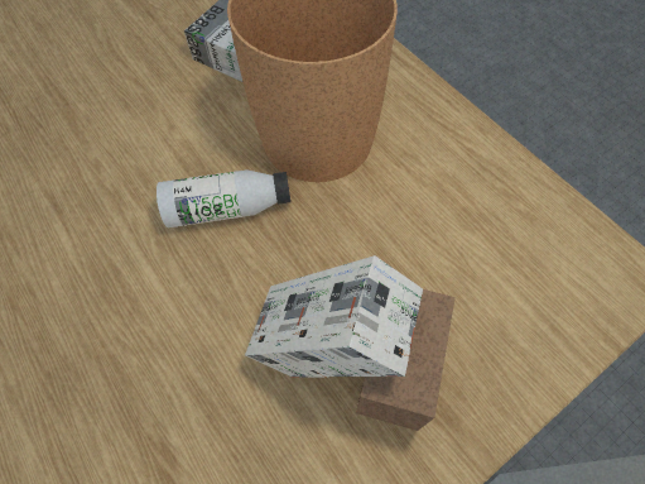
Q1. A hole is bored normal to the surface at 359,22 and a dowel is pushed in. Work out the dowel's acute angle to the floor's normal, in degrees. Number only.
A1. 89

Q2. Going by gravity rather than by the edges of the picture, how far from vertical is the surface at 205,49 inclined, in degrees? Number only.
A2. 0

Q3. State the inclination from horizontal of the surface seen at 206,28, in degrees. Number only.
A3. 0

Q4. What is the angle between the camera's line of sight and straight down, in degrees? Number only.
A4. 29

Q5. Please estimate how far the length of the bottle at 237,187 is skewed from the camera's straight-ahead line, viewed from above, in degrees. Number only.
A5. 82

